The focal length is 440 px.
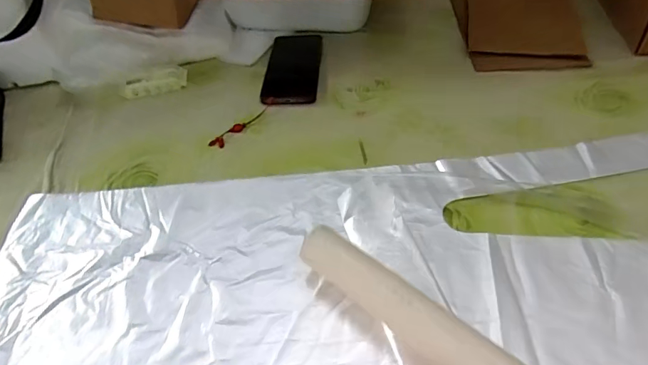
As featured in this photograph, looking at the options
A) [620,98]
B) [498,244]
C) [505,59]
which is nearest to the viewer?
[498,244]

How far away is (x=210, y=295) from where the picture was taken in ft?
1.376

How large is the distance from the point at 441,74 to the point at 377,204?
0.278 metres

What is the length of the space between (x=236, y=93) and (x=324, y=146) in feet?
0.542

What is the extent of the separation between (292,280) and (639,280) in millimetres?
308

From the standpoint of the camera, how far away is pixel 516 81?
586 mm

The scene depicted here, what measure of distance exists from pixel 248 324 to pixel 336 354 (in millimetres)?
83

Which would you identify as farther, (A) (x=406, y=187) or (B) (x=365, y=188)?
(A) (x=406, y=187)

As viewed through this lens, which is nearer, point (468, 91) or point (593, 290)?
point (593, 290)

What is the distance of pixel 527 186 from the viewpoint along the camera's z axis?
46.8 cm

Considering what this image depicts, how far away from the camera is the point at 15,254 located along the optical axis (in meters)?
0.467

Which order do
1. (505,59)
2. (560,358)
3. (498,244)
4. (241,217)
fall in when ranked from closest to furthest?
(560,358) < (498,244) < (241,217) < (505,59)

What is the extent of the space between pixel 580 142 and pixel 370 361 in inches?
13.72

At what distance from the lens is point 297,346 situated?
1.252 ft

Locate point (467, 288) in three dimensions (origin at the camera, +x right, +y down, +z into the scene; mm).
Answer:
(129, 95, 397)

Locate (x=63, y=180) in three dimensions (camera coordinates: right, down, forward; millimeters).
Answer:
(-318, -2, 540)

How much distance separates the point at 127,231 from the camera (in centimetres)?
47.5

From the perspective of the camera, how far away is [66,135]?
0.593 m

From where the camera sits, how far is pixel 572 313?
374mm

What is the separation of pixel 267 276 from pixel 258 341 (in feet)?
0.206

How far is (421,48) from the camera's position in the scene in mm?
673

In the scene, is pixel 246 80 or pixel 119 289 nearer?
pixel 119 289

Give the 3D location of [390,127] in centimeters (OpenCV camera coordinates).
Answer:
(8.4, -6.8, 55.5)
